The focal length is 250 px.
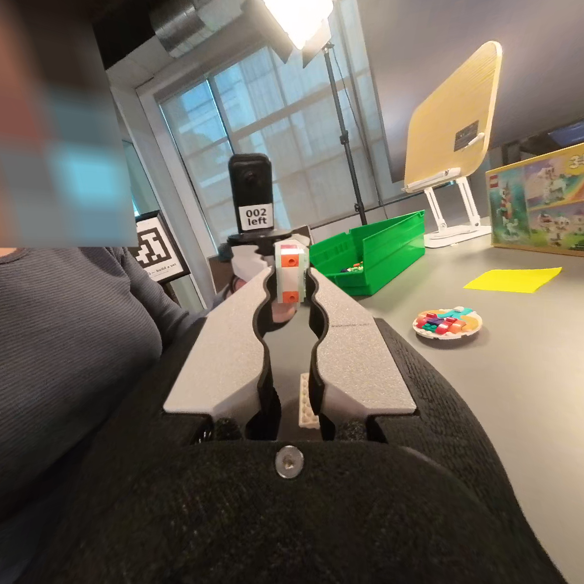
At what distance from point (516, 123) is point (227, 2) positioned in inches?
88.72

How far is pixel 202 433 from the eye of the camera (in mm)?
60

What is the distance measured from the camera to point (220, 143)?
3107mm

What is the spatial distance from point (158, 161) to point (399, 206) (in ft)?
9.962

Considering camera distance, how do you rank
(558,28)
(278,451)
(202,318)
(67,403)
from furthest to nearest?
(558,28) > (67,403) > (202,318) > (278,451)

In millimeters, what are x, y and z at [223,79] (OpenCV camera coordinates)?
(-805, -2489, 2875)

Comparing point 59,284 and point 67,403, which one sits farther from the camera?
point 59,284

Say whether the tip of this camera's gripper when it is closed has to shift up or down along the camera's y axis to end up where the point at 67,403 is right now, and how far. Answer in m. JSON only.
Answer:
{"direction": "down", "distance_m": 0.120}

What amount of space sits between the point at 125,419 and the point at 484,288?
0.409 meters

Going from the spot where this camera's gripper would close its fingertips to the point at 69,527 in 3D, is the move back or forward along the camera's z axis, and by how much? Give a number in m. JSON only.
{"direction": "back", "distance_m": 0.108}

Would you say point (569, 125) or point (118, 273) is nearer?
point (118, 273)

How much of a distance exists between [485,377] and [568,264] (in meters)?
0.270

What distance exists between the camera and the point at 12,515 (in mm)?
219

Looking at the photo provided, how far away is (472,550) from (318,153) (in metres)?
3.308

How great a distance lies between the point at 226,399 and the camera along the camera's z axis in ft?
0.218

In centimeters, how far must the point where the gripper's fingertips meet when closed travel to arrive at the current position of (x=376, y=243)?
32.5

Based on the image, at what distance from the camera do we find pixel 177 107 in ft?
10.099

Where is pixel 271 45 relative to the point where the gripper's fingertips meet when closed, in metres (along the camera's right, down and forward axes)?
(-0.087, -1.016, 0.869)

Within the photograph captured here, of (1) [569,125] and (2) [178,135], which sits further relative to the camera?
(2) [178,135]

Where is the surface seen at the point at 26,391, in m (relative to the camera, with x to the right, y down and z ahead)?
(-0.226, 0.084, 0.208)

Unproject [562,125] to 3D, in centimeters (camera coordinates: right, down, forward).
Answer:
(133.1, -81.8, 120.5)

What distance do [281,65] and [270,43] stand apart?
2.223 metres

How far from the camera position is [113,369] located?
0.279 meters

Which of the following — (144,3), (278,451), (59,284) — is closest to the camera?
(278,451)

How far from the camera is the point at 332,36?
8.155 ft

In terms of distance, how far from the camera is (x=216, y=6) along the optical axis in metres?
1.913

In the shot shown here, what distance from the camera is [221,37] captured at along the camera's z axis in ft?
8.412
